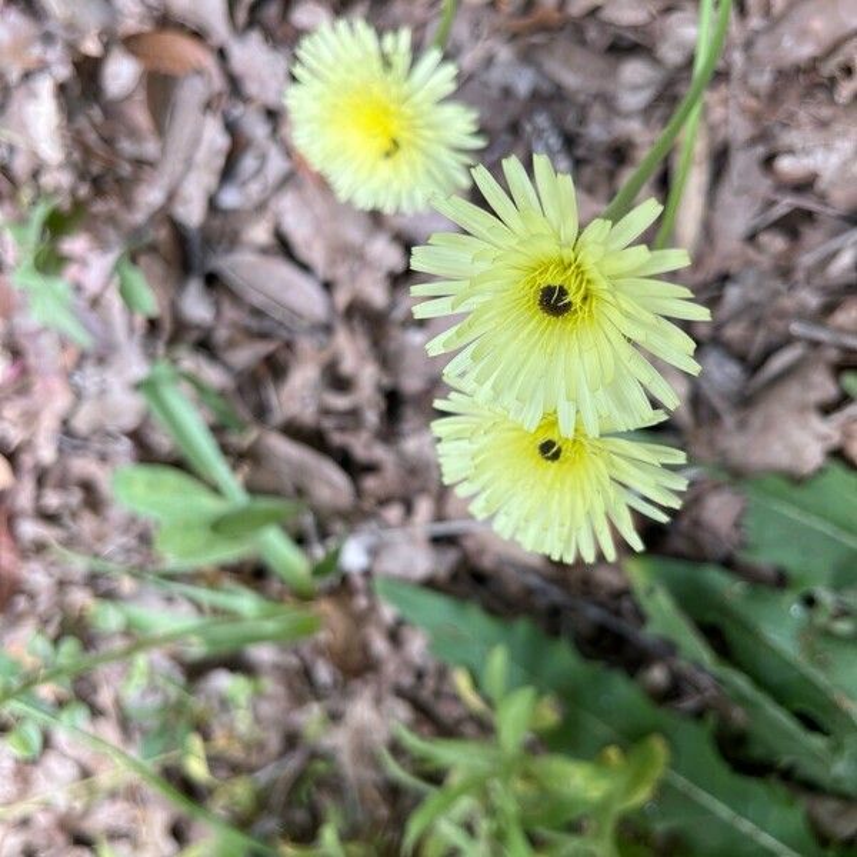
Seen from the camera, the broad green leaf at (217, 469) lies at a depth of 301 mm.
